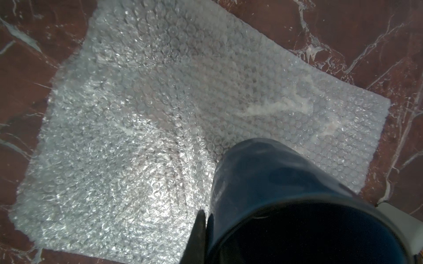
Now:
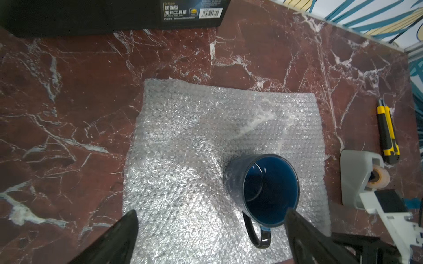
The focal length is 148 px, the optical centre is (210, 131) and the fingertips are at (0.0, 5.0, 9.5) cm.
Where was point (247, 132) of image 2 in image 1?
[258, 114]
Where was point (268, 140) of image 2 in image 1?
[283, 139]
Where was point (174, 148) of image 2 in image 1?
[136, 86]
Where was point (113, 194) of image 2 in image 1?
[35, 114]
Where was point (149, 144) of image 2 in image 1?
[98, 62]
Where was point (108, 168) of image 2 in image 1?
[35, 75]
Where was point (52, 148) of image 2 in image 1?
out of view
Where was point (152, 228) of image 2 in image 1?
[75, 177]
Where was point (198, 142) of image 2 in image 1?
[177, 93]
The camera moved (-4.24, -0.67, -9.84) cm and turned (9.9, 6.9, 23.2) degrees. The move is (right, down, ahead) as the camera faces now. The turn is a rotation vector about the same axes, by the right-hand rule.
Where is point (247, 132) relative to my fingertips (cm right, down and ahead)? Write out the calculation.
Same point in image 1: (258, 114)
Lens distortion: small
Corrected for the turn = (258, 114) rotated by (-9.9, -6.9, -23.2) degrees = (234, 126)
Disparity in x = 234 - 247 = -13 px
Pixels from centre = 234 - 210 = 24 px
Depth = (focal length * move right - pixels from centre * move ahead) / disparity = (148 * (-4.24) - 24 * (-9.84)) / (-13) = (-627.52 - (-236.16)) / (-13) = -391.36 / (-13) = 30.1 cm
Right of the camera = (x - centre x) * depth / focal length = (247 - 210) * 30.1 / 148 = 7.5 cm
Down from the camera = (y - centre y) * depth / focal length = (132 - 131) * 30.1 / 148 = 0.2 cm
From the fingertips = (right, down, depth) - fingertips = (7.5, 0.2, 30.1) - (0.0, 5.0, 9.5) = (7.5, -4.8, 20.6) cm
Between the fingers? no
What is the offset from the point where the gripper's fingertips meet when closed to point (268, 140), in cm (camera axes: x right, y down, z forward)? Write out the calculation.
Same point in image 1: (283, 139)
Lens distortion: small
Corrected for the turn = (283, 139) rotated by (-9.9, -6.9, -23.2) degrees = (265, 138)
Disparity in x = 265 - 268 = -3 px, too small to triangulate
Estimated depth ~ 30.7 cm
Right of the camera ~ 11.8 cm
Down from the camera ~ 1.7 cm
From the fingertips = (right, down, depth) - fingertips = (11.8, 1.7, 30.7) - (0.0, 5.0, 9.5) = (11.8, -3.3, 21.2) cm
Between the fingers? no
